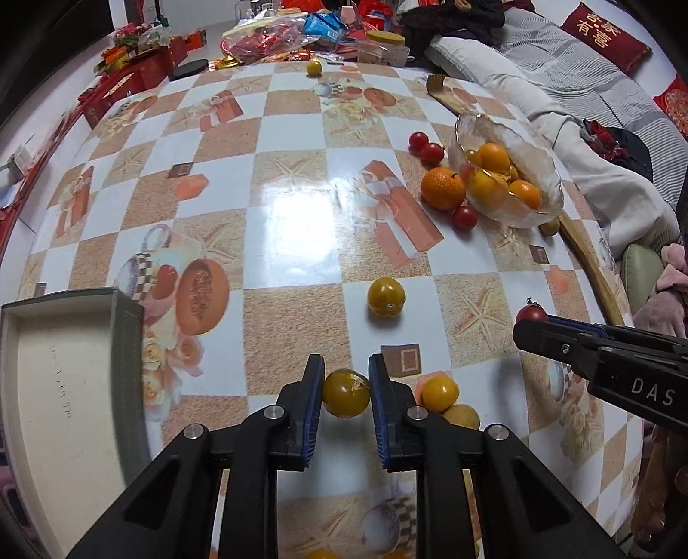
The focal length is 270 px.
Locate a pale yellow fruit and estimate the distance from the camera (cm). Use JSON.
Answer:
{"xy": [462, 416], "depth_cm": 12.7}

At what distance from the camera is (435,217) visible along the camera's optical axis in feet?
0.654

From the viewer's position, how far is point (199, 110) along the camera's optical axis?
231 mm

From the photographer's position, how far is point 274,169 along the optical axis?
0.656 ft

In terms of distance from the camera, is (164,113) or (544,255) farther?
(164,113)

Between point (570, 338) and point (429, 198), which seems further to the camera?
point (429, 198)

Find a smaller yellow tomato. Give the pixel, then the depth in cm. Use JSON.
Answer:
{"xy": [439, 392], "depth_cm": 13.5}

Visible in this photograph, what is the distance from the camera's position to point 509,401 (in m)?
0.153

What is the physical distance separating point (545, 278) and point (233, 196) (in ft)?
0.920

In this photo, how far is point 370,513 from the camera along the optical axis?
12.0 centimetres

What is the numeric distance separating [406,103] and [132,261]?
0.344 meters

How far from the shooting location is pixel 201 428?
0.065m

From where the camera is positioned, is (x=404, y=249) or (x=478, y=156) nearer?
(x=404, y=249)

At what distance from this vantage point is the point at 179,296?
0.506 ft

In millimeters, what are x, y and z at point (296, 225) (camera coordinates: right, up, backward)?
(-36, 49, -182)

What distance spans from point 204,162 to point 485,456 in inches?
10.94

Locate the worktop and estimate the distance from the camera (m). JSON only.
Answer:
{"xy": [292, 207], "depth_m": 0.187}

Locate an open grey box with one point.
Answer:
(64,387)

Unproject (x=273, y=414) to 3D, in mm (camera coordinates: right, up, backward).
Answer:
(-23, -39, -77)

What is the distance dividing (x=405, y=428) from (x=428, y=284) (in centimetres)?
12.1

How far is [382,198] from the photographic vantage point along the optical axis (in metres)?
0.199
